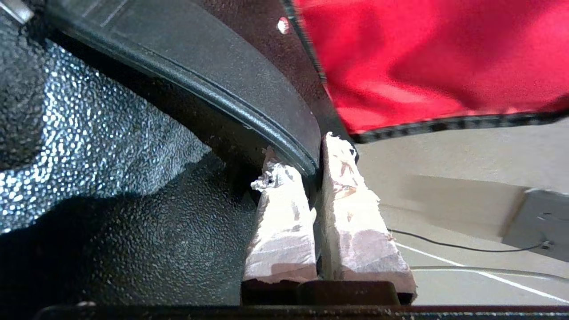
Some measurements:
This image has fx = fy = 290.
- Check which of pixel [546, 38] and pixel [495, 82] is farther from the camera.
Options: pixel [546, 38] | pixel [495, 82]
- pixel [495, 82]
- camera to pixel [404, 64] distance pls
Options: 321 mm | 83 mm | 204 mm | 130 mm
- 204 mm
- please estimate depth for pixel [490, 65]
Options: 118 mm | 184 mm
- 184 mm
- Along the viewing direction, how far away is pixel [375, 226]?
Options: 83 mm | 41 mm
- 83 mm
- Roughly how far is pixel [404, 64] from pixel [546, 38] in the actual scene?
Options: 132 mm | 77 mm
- 77 mm
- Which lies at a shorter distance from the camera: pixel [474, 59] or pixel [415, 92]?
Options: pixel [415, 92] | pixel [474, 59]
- pixel [474, 59]
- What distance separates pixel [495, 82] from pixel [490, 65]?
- 16 mm
